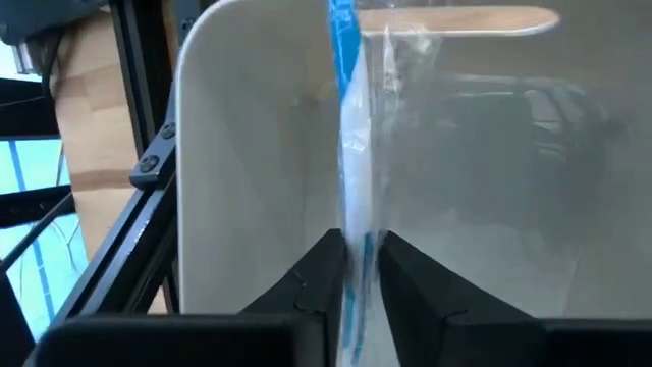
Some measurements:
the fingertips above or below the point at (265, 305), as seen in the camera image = Above.
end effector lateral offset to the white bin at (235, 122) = Left: 1.8 in.
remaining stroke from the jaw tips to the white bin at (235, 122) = 1.2 in.
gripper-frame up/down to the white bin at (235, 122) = Up: 1.4 in.
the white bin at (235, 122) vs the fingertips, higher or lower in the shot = Higher.
